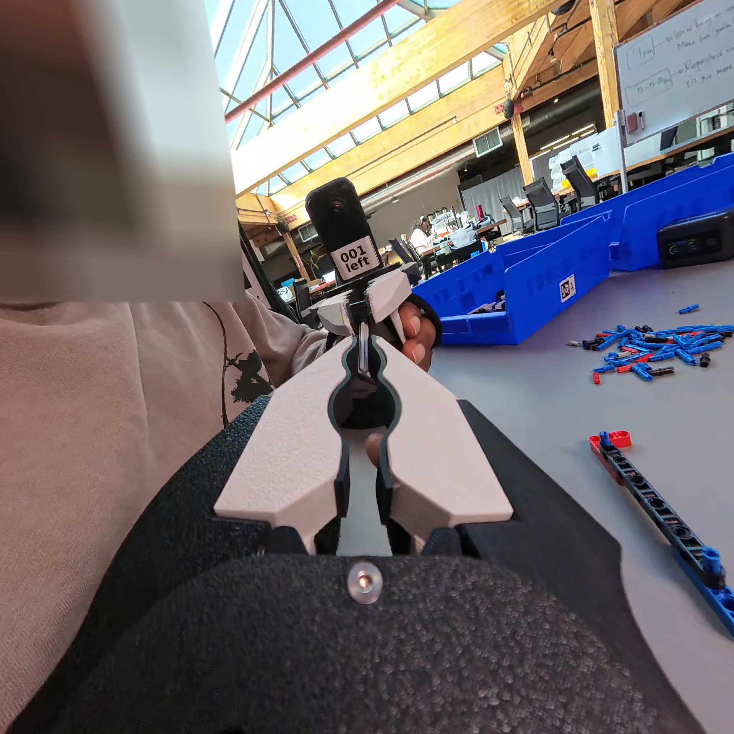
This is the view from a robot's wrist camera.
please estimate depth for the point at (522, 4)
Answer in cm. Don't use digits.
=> three hundred sixty-two centimetres
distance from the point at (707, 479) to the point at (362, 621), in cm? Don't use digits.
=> twenty-two centimetres
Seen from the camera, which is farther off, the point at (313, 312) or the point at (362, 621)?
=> the point at (313, 312)
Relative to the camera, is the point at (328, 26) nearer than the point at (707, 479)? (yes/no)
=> no
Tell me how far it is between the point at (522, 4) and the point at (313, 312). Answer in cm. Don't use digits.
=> five hundred seventy-three centimetres
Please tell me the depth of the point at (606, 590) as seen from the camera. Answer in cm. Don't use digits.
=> five centimetres
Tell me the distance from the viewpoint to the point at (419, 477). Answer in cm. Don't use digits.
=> seven centimetres
